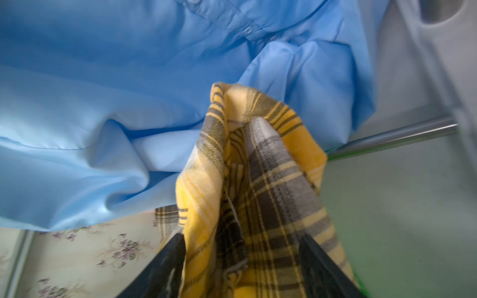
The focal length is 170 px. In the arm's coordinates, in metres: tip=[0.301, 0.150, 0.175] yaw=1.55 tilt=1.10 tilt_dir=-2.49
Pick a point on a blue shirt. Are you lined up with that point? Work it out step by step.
Blue shirt: at (73, 86)
Where the gripper would land if lowered vertically: (241, 243)
Error right in the picture ≈ -0.078 m
Error up in the picture ≈ 0.096 m
Picture right, in the arm's axes = (cos(yaw), sin(yaw)) = (cos(1.55), sin(1.55)) = (0.021, 1.000)
Picture up, in the arm's axes = (-sin(yaw), cos(yaw)) = (-1.000, 0.021)
Move = error right · picture right + error up · picture up = -0.078 · (0.021, 1.000) + 0.096 · (-1.000, 0.021) = (-0.098, -0.076) m
Target = tip + move = (0.301, 0.150) + (-0.098, -0.076) = (0.203, 0.074) m
Distance to move = √((-0.098)² + (-0.076)²) = 0.124 m
Lined up (within 0.02 m)? 0.124 ≥ 0.02, so no
